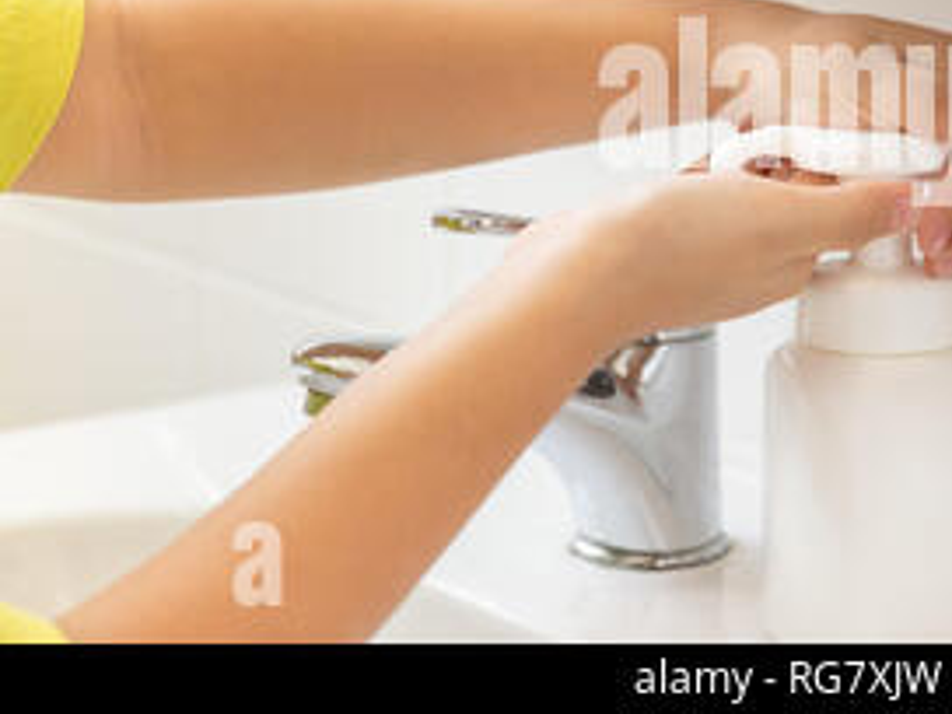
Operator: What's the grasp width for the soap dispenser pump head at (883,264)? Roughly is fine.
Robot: 6cm
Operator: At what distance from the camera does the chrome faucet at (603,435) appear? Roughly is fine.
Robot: 121cm
